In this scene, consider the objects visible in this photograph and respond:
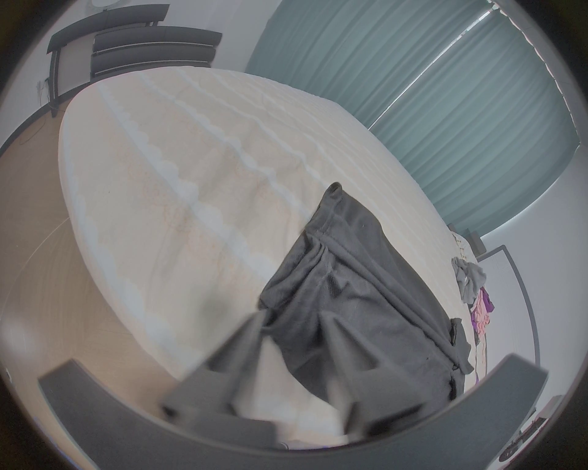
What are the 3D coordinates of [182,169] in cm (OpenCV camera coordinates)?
(-9.4, -5.6, 11.1)

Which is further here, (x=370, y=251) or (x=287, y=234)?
(x=370, y=251)

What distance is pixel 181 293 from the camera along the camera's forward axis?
0.251 feet

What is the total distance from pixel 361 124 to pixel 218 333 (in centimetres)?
139.3

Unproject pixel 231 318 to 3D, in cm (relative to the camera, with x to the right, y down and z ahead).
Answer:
(-3.7, 5.0, 8.4)

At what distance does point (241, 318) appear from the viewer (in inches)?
3.44

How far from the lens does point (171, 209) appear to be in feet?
0.308

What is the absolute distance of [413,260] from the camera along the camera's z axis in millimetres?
262

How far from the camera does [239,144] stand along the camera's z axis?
0.160 meters

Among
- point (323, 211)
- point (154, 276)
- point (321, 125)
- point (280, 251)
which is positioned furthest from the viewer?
point (321, 125)

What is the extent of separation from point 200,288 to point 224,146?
0.142 meters

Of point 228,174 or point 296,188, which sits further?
point 296,188

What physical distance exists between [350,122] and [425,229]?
674mm

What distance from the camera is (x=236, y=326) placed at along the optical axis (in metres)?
0.083

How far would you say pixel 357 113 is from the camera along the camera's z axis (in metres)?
1.235

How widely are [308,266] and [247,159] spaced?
0.126m

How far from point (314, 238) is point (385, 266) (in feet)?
0.371

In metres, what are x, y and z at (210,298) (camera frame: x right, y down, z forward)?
(-0.049, 0.038, 0.084)

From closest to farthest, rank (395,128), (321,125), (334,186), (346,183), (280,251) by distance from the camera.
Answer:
(280,251) → (334,186) → (346,183) → (321,125) → (395,128)

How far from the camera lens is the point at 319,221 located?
0.156 meters

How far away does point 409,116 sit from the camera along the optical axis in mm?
1006

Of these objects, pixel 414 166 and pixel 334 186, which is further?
pixel 414 166

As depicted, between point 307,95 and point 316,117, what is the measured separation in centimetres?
38.8
